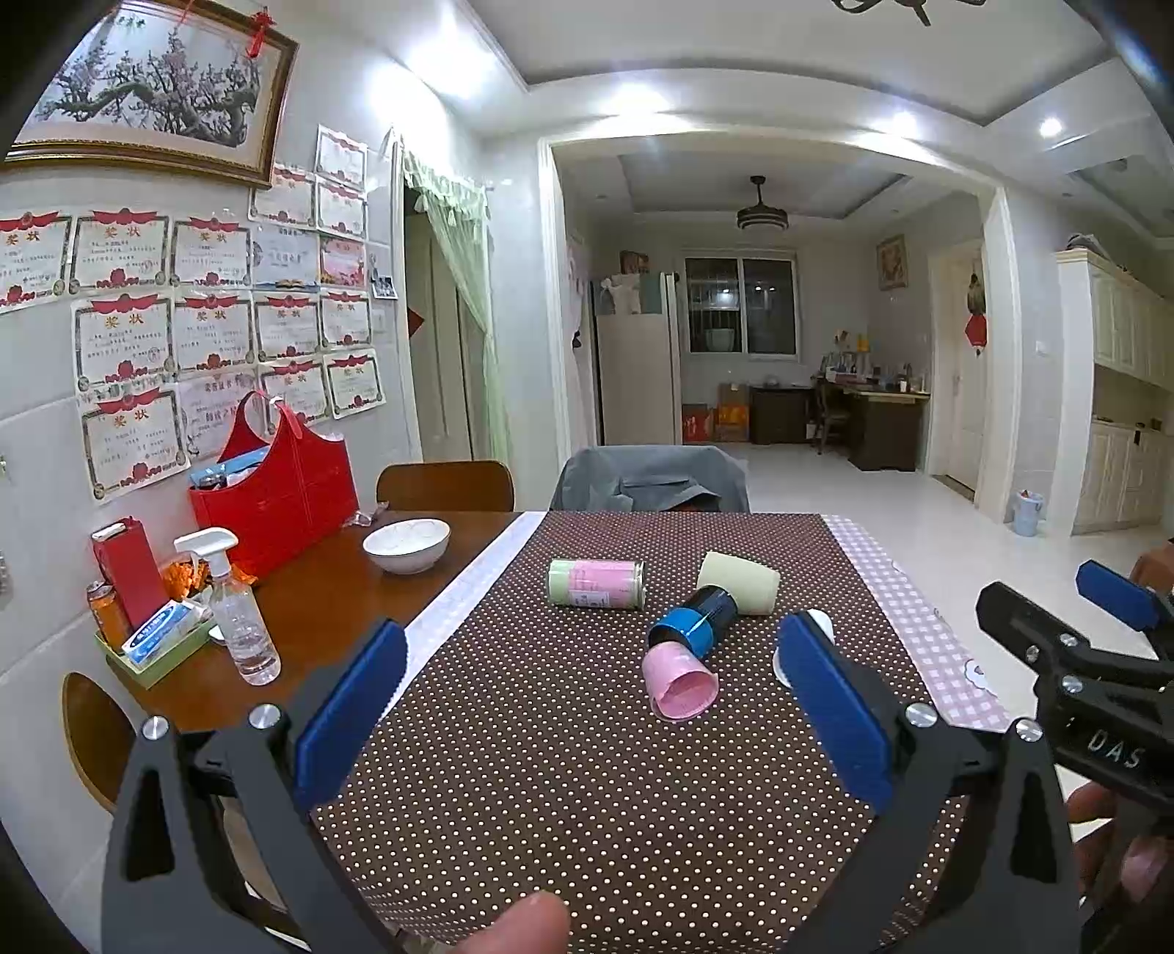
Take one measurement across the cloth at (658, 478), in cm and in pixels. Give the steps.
Physical size ≈ 49.8 cm
Edges: (560, 478), (745, 479)
Apparent size = sqrt((745 - 560)^2 + (479 - 478)^2) = 185 px
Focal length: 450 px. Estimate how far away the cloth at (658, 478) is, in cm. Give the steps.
Distance = focal length * physical size / apparent size = 450 * 49.8 / 185 = 121.1 cm
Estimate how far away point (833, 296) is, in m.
4.360
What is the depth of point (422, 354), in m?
2.394
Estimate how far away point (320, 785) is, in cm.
6.0
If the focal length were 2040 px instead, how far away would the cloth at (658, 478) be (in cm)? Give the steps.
Distance = focal length * physical size / apparent size = 2040 * 49.8 / 185 = 549.1 cm
